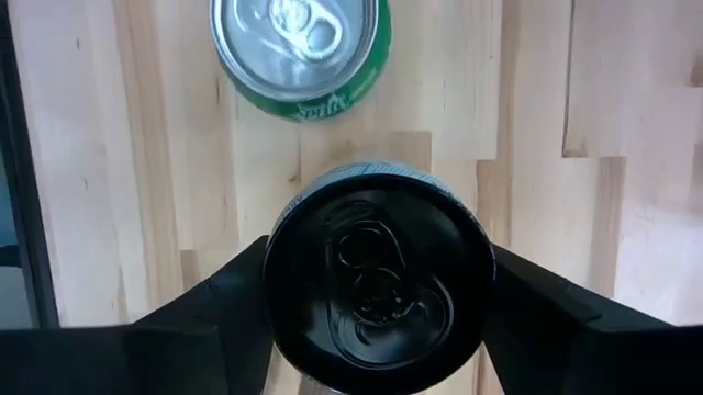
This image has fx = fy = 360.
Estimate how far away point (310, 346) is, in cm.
8.2
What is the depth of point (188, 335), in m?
0.05
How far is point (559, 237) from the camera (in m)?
0.25
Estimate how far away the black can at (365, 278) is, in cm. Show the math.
Real size ≈ 5.6 cm
Edges: (264, 278), (493, 278)
Size in the image = 493 - 264 = 229 px
Depth = focal length × real size / size in the image = 360 × 5.6 / 229 = 8.8 cm
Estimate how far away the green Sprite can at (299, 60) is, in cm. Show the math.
Real size ≈ 5.6 cm
Edges: (221, 60), (386, 60)
Size in the image = 386 - 221 = 165 px
Depth = focal length × real size / size in the image = 360 × 5.6 / 165 = 12.2 cm
